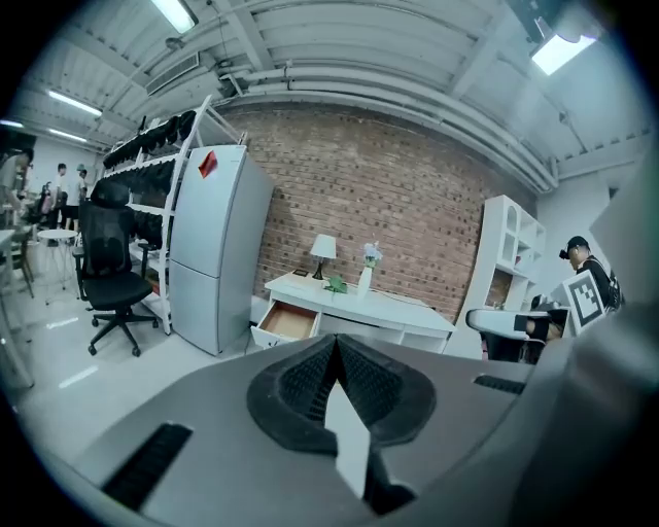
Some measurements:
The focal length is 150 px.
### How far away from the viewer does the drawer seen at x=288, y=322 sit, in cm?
94.2cm

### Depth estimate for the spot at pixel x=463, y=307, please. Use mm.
1314mm

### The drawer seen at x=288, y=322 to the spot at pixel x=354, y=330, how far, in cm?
68.6cm

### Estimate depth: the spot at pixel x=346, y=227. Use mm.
1389mm

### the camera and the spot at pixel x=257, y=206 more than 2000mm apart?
no

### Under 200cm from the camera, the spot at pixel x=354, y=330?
yes

